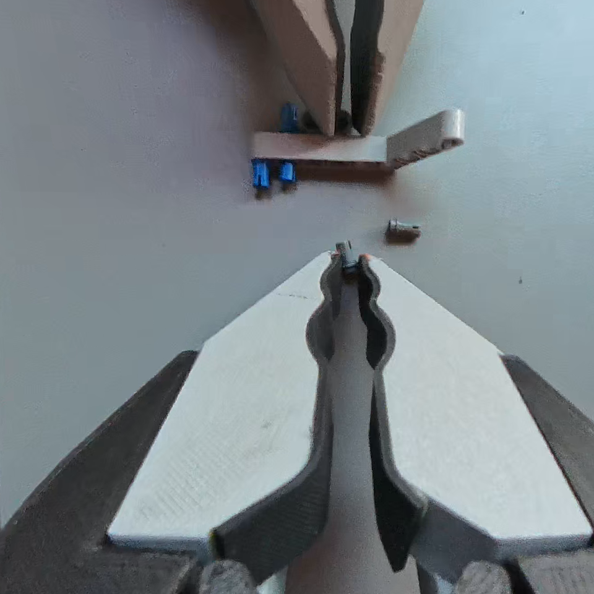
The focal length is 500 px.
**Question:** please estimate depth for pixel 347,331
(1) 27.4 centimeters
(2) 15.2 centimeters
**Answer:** 2

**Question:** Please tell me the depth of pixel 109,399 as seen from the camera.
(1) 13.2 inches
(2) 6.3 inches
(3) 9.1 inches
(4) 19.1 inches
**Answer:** 2

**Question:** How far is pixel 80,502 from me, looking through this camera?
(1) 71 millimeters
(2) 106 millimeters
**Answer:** 1

